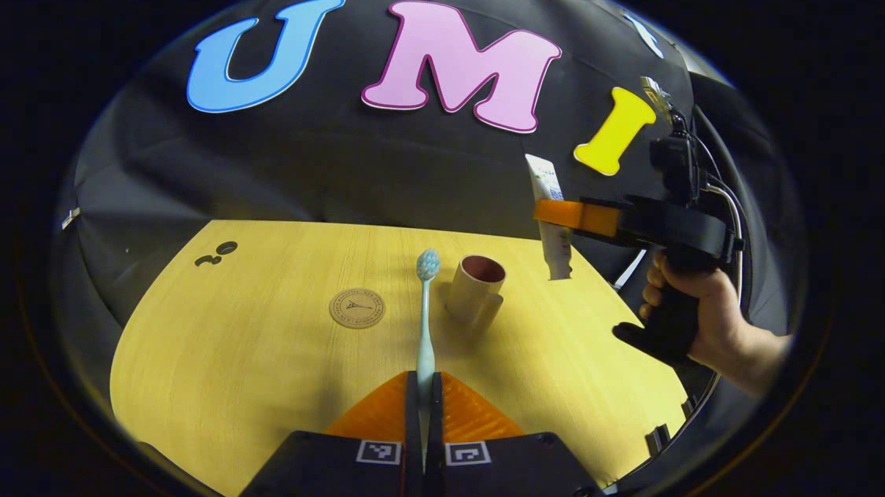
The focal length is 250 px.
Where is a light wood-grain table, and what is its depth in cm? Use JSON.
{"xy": [239, 370], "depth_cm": 23.9}
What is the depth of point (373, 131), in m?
0.41
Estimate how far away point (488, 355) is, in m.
0.35
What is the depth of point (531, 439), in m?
0.06
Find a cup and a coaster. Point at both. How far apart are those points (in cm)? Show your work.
Cup: at (475, 288), depth ≈ 35.6 cm
Coaster: at (356, 307), depth ≈ 39.2 cm
Difference across the image ≈ 18.8 cm
Depth difference = 39.2 − 35.6 = 3.6 cm
Straight-line distance = √(difference across the image² + depth difference²) = √(18.8² + 3.6²) = 19.1 cm
